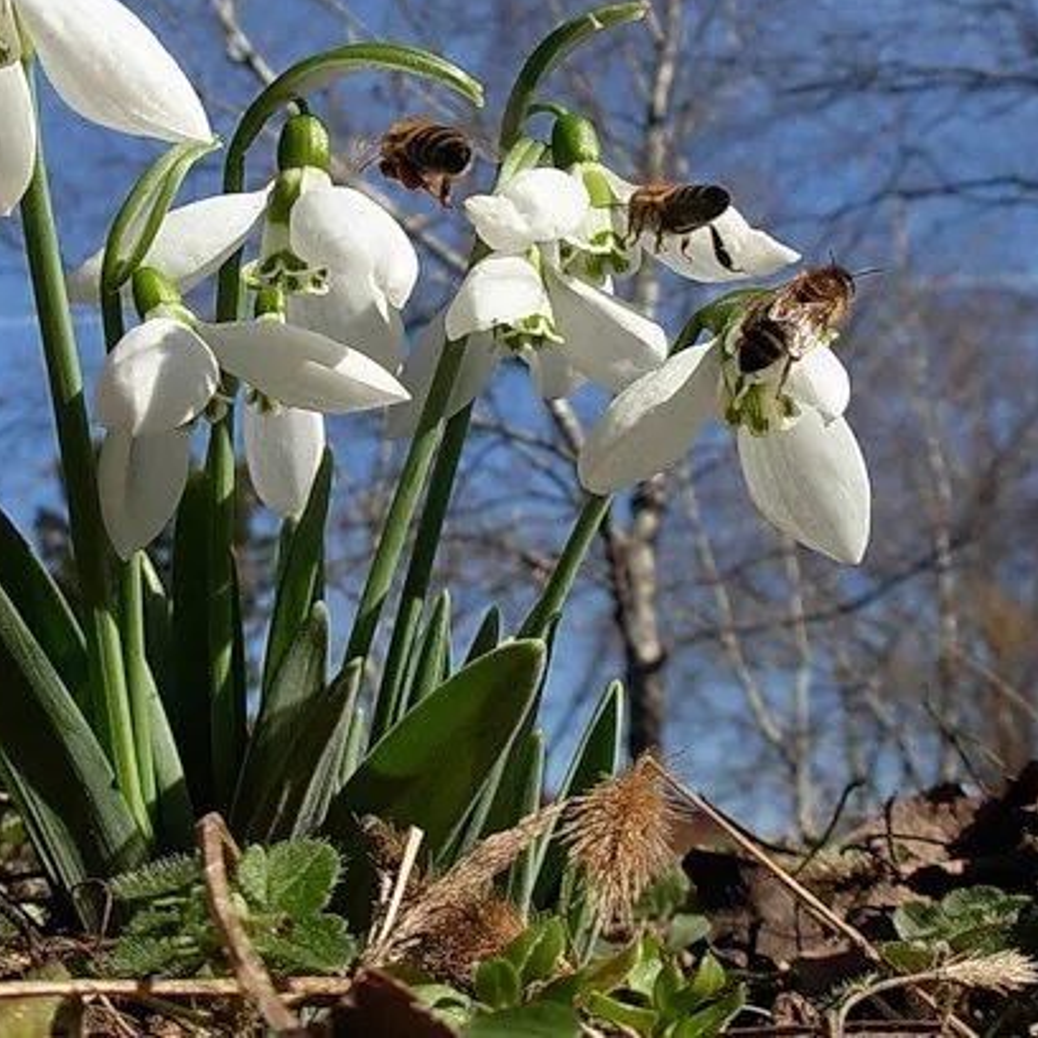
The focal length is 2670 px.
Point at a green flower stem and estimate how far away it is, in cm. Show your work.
Pixel: (80, 479)
Endpoints: (29, 77), (146, 830)
Size in pixels = √((146 − 29)² + (830 − 77)²) = 762 px
Physical size ≈ 8.0 cm
Distance from the camera = focal length × physical size / size in pixels = 2670 × 8.0 / 762 = 28.0 cm
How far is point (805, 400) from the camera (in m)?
0.28
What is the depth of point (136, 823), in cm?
28.0
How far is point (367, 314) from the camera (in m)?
0.29
